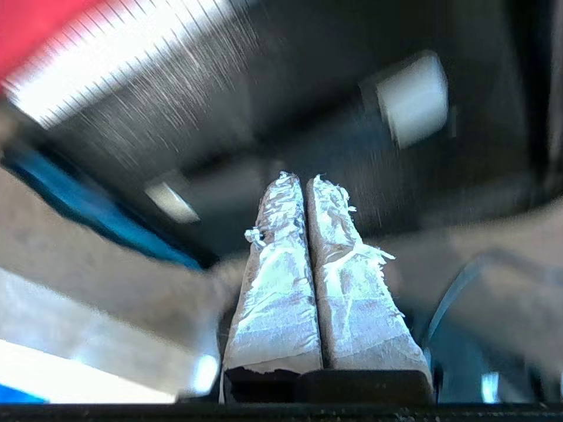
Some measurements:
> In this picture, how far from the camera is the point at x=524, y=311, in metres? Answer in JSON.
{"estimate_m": 0.627}
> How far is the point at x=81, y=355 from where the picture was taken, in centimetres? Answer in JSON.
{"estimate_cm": 102.0}
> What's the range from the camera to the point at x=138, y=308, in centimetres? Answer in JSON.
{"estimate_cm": 75.5}
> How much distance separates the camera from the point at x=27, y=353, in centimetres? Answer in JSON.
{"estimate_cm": 107.2}
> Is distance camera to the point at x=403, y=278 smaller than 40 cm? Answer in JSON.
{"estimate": false}
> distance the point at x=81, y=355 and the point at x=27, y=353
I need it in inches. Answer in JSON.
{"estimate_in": 7.7}
